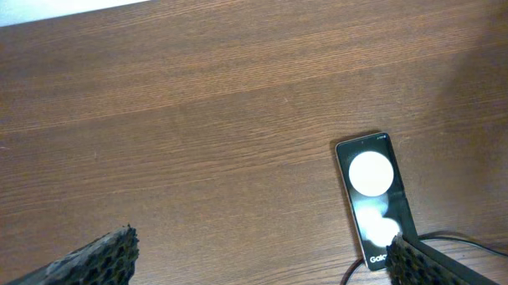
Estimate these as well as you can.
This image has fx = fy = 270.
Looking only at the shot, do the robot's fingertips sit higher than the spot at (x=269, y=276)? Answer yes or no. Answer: yes
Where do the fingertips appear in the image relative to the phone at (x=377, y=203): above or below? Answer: below
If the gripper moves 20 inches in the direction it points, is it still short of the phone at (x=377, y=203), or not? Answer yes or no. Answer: no
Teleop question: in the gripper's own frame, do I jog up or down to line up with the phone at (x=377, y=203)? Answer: down
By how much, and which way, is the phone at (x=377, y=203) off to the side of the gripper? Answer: right: 5.4 inches
